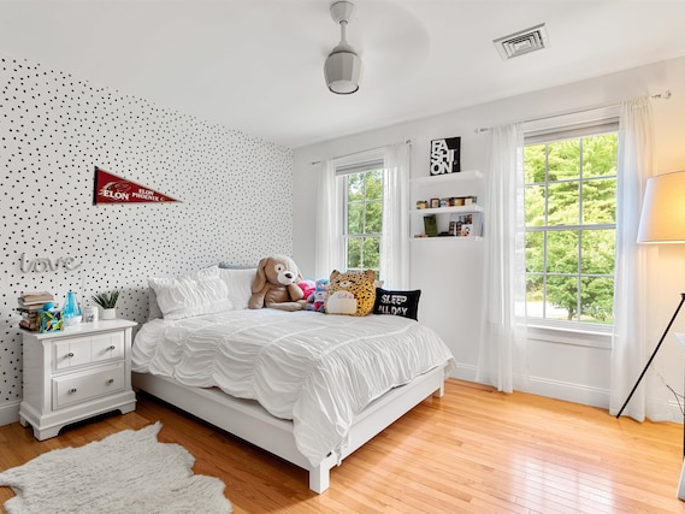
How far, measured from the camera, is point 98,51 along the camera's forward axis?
238 centimetres

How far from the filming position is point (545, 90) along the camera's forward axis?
2.94 m

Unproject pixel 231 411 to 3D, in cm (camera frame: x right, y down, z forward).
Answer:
(-65, 90, 213)

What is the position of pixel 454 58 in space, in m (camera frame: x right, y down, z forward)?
(0.76, -1.36, 2.49)

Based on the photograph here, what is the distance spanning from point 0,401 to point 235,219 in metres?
2.32

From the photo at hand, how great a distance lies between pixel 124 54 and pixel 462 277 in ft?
10.3

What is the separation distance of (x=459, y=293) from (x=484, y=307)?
28 cm

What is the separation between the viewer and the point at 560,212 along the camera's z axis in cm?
303

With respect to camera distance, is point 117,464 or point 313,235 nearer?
point 117,464

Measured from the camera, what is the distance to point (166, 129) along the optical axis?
3.30 meters

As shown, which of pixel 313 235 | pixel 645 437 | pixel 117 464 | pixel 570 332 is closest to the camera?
pixel 117 464

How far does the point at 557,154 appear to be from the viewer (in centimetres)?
303

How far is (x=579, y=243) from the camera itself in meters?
2.95

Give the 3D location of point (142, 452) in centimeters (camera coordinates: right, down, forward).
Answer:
(-114, 111, 206)

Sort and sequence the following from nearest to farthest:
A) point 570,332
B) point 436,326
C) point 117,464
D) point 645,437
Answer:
point 117,464 → point 645,437 → point 570,332 → point 436,326

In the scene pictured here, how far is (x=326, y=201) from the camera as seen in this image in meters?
4.20

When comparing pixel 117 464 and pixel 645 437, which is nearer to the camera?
pixel 117 464

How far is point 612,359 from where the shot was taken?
264 centimetres

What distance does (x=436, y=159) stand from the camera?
3.44 meters

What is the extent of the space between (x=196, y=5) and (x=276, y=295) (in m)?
2.32

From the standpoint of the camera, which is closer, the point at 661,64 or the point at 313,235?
the point at 661,64

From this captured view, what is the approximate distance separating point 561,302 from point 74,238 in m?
3.88

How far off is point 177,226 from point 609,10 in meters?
3.48
